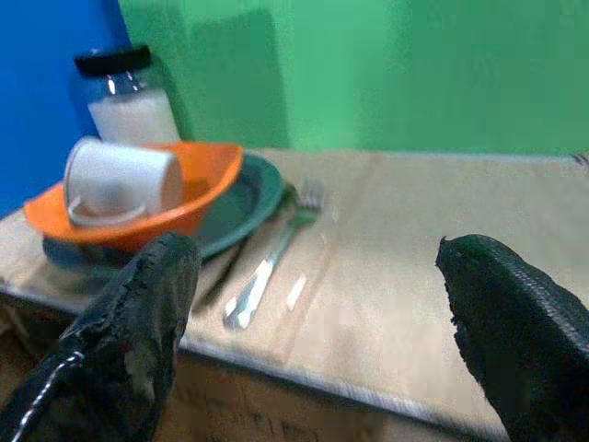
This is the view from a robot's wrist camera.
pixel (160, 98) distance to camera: 512 millimetres.
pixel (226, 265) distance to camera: 320 millimetres.
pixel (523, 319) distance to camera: 68 millimetres.
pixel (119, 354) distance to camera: 61 millimetres.
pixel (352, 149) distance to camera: 491 millimetres.
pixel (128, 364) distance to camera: 63 millimetres.
